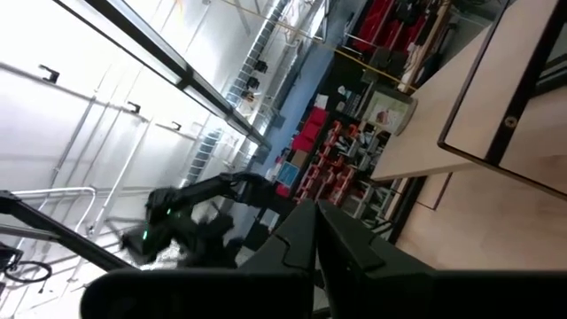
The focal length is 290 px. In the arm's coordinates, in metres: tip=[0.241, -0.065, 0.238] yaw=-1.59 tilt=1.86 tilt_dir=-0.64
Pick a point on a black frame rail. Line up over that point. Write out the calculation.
Black frame rail: at (526, 89)
Spot straight below the gripper: right of the image
Offset right in the image ≈ 0.173 m (as if seen from straight overhead; perspective puts the point's pixel left of the landing spot)
Offset up in the image ≈ 0.077 m
Image right, in the arm's axes = (cos(yaw), sin(yaw)) = (cos(-1.59), sin(-1.59)) = (-0.019, -1.000)
Image up, in the arm's axes = (-sin(yaw), cos(yaw)) = (1.000, -0.019)
Move = offset right × image right + offset up × image up = 0.173 × (-0.019, -1.000) + 0.077 × (1.000, -0.019) = (0.074, -0.174) m
Target = tip + move = (0.241, -0.065) + (0.074, -0.174) = (0.315, -0.239) m
Distance to move = √(0.074² + (-0.174)²) = 0.189 m
Lined up before moving (within 0.02 m)? 0.189 ≥ 0.02, so no
